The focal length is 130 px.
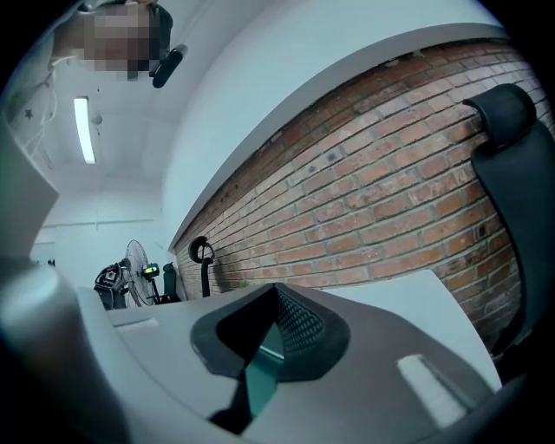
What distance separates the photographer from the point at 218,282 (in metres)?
0.954

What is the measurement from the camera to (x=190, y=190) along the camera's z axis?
35.48 inches

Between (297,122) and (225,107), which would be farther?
(225,107)

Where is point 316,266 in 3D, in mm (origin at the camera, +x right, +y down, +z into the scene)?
(142, 175, 468)

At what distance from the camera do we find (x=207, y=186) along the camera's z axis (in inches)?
28.13

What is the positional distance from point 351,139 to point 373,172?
13.5 cm

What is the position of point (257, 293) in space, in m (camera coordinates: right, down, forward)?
(-0.015, 0.054, 0.089)

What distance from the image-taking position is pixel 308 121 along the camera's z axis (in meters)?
0.449

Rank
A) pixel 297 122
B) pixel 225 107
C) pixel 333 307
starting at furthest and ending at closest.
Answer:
pixel 225 107, pixel 297 122, pixel 333 307

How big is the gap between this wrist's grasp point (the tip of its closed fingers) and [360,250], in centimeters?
38.0

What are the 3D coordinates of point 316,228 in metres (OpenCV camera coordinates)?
(0.140, 0.030, 0.461)

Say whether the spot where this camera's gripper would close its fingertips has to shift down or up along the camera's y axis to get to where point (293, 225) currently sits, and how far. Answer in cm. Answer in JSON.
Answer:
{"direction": "up", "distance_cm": 3.4}

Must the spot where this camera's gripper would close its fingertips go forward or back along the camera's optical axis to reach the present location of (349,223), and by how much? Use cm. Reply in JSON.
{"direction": "forward", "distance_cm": 28.6}

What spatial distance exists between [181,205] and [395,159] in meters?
1.488

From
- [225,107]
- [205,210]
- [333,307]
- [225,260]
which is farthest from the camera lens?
[205,210]

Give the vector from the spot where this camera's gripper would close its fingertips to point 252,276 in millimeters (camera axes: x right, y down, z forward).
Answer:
(-135, 260, 585)

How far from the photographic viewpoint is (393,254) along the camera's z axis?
0.310 m

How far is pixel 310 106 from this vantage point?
43.4cm

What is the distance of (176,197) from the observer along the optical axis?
1.222m

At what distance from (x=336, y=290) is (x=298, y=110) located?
2.262 ft

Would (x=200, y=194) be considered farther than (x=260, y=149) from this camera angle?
Yes

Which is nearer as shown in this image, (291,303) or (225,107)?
(291,303)

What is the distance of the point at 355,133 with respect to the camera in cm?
35.4

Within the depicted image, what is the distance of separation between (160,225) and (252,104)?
281.8 cm

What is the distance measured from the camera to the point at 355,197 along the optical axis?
37.7 cm

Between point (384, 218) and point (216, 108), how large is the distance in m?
1.058

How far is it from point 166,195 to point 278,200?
2.091 m
